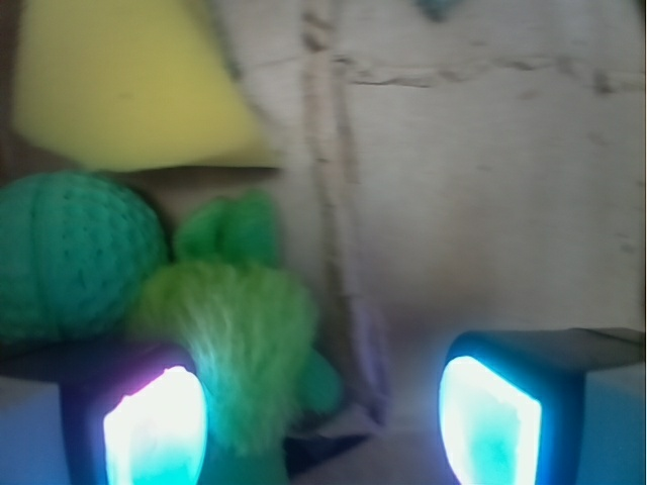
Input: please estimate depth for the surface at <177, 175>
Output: Estimated at 10.7 cm.
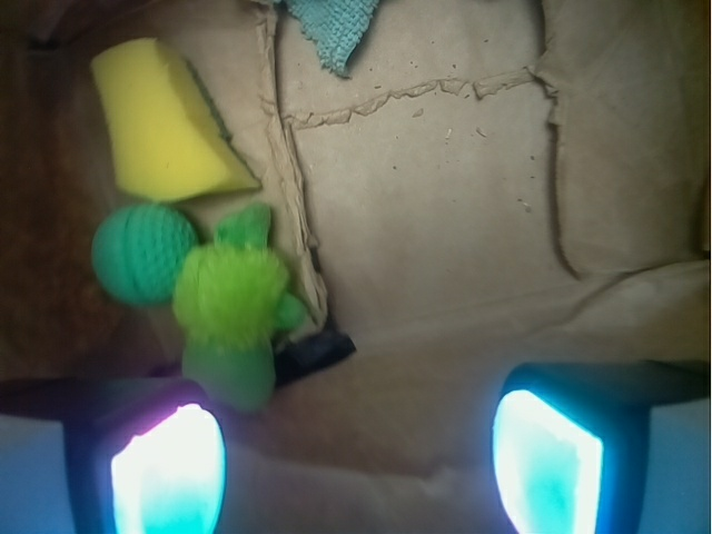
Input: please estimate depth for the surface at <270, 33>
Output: Estimated at 12.5 cm.
